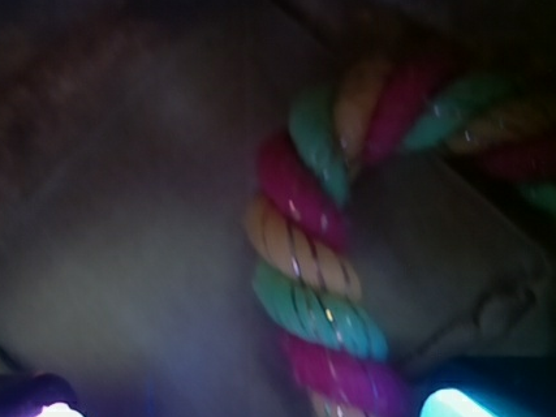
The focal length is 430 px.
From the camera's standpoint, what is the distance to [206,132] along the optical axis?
9.9cm

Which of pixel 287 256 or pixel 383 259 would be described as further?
pixel 383 259

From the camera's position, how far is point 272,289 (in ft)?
0.232

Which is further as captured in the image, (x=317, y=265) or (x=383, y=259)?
(x=383, y=259)

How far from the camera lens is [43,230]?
0.308ft

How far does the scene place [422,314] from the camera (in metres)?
0.092

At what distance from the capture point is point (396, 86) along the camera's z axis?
8.3 cm

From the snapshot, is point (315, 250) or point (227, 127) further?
point (227, 127)

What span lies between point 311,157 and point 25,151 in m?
0.067

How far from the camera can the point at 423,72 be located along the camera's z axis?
8.3cm

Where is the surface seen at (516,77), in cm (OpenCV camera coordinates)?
(4.3, -2.4, 8.2)

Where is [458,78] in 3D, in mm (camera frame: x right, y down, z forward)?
(33, -24, 83)

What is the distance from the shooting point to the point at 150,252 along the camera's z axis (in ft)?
0.307

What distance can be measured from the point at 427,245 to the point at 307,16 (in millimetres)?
57

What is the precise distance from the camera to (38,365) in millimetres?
89

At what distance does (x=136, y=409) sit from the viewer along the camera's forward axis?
0.087 meters

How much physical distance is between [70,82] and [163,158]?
0.027 m

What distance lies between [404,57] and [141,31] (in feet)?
0.186

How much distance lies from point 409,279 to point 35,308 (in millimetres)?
83

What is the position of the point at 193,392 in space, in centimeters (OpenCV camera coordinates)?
(-1.8, 3.9, 8.8)

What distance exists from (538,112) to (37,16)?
3.74 inches
